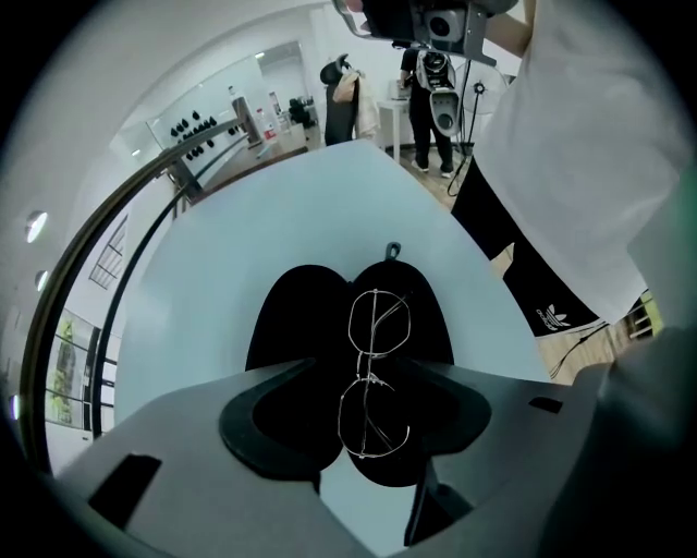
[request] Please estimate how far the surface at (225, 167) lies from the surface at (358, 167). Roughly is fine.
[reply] That's roughly 873 mm.
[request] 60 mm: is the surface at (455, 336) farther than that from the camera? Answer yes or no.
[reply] yes
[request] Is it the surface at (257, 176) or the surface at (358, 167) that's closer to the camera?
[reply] The surface at (358, 167), by the look of it.
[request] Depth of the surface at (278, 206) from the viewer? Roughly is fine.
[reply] I'd estimate 277 mm.
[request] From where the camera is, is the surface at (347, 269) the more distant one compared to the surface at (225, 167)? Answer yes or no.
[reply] no
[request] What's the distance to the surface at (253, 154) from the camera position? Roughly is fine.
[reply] Around 622 mm.
